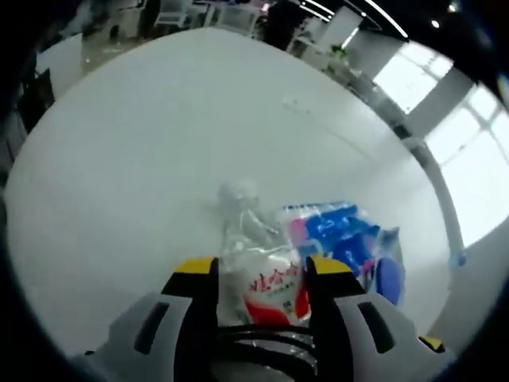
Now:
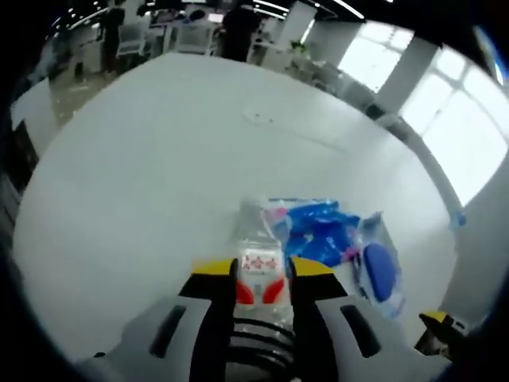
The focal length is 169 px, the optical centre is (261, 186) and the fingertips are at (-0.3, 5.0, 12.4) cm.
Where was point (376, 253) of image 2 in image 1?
[388, 268]
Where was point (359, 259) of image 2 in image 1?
[373, 270]
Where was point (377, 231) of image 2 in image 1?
[393, 245]
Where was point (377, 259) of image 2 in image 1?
[387, 274]
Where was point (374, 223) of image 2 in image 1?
[391, 237]
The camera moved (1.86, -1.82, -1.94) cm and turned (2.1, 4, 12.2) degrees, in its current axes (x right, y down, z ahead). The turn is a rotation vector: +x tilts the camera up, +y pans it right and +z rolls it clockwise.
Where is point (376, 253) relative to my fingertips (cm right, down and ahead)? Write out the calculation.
Match in image 1: (388, 268)
Lens distortion: too large to triangulate
Depth ≈ 22.1 cm
Right of the camera ≈ 19.5 cm
Down from the camera ≈ 11.3 cm
From the fingertips = (right, down, depth) - fingertips = (19.5, 11.3, 22.1) - (-0.3, 5.0, 12.4) = (19.8, 6.3, 9.7) cm
Would the fingertips close on that exact spot? no
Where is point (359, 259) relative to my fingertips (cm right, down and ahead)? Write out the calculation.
Match in image 1: (373, 270)
Lens distortion: too large to triangulate
Depth ≈ 20.8 cm
Right of the camera ≈ 15.0 cm
Down from the camera ≈ 11.0 cm
From the fingertips = (right, down, depth) - fingertips = (15.0, 11.0, 20.8) - (-0.3, 5.0, 12.4) = (15.3, 6.0, 8.4) cm
Would the fingertips close on that exact spot? no
